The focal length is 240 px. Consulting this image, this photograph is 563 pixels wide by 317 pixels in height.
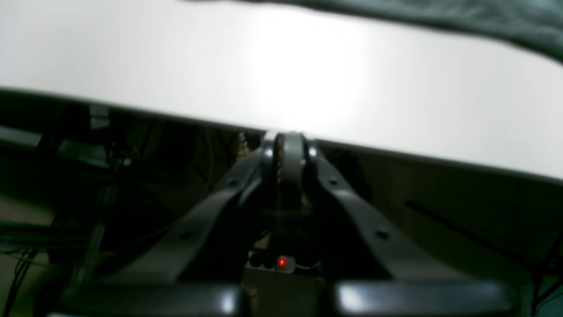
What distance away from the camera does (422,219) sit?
0.760 metres

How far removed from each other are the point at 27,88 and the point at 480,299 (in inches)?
9.20

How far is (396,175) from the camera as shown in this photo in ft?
2.629

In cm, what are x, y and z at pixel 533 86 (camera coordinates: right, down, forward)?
(15.7, -4.8, 14.9)

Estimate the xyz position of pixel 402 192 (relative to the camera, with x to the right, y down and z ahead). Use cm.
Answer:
(38.2, 10.4, 78.4)

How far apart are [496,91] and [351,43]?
9.5 centimetres

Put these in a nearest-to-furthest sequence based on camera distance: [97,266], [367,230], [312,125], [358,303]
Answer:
[358,303] < [367,230] < [312,125] < [97,266]

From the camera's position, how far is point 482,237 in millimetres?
739

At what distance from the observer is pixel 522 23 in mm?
162

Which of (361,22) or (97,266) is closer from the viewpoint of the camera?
(361,22)

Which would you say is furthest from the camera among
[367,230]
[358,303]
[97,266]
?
[97,266]

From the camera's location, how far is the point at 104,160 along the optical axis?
552mm

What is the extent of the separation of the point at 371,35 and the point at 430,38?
1.53 inches

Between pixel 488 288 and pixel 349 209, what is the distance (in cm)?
3.6

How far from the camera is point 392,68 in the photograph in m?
0.149

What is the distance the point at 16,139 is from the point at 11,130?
2.6 cm

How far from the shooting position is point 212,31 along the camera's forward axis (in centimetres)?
15.7

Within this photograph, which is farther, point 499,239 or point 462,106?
point 499,239

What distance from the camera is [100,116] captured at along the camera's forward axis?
0.529m

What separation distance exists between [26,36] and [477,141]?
0.986 ft

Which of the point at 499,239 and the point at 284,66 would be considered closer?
the point at 284,66

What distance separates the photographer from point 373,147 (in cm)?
13.4

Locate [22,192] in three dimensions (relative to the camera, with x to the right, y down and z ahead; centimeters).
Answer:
(-91.5, 10.9, 80.9)
